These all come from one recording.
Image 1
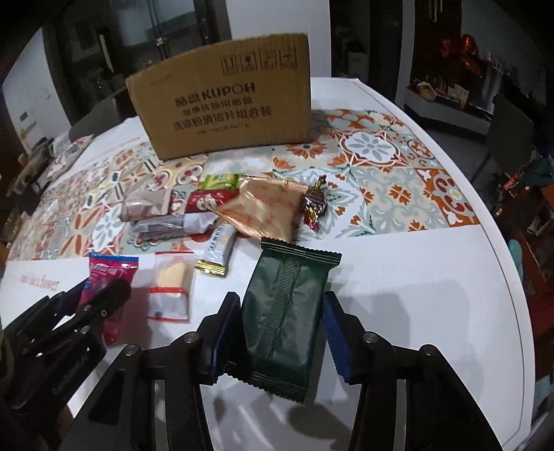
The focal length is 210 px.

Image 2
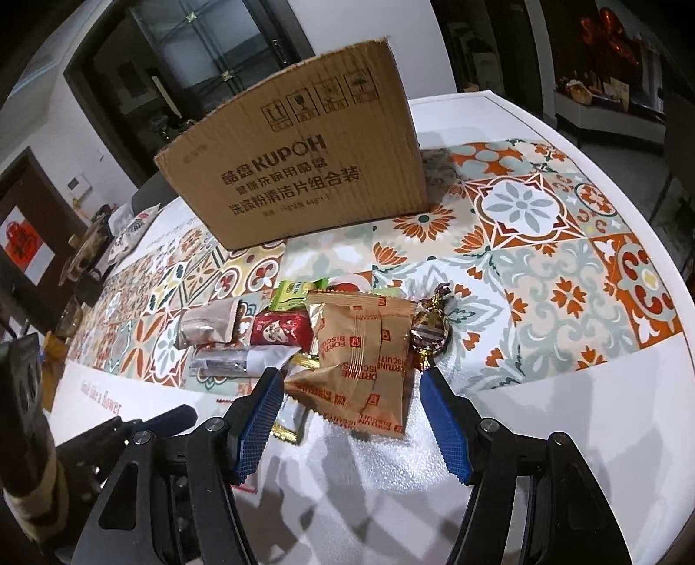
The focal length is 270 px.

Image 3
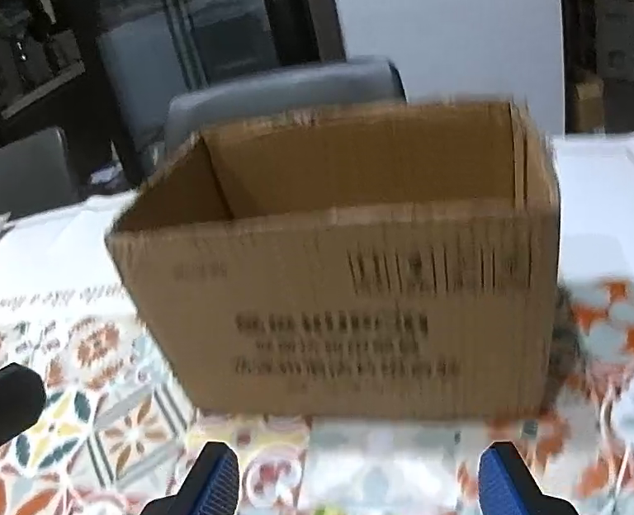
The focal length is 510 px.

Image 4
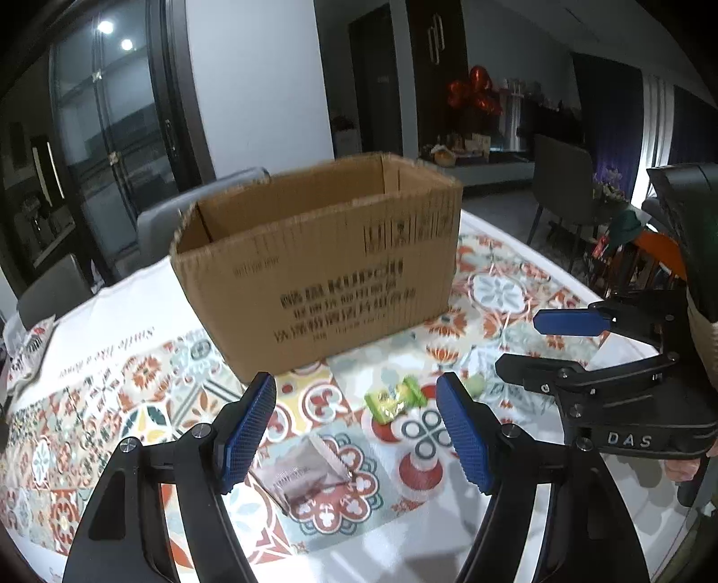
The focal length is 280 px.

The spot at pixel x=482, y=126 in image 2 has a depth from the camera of 30 cm.
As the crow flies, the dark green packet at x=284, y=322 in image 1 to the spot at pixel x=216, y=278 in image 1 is 8 cm.
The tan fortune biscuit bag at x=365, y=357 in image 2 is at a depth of 13 cm.
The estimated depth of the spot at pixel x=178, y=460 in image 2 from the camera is 6 cm.
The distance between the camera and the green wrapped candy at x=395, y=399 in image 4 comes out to 22 cm.
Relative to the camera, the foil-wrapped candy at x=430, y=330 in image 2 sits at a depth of 14 cm.
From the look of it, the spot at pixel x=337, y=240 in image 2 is 24 cm from the camera.
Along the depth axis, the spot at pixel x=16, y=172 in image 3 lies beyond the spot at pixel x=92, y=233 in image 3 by 22 cm.
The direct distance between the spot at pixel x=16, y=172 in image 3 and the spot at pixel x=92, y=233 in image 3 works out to 39 cm.
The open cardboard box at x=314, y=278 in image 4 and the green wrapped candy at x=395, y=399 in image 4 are 12 cm apart.
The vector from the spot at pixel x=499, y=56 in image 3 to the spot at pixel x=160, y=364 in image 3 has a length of 122 cm.
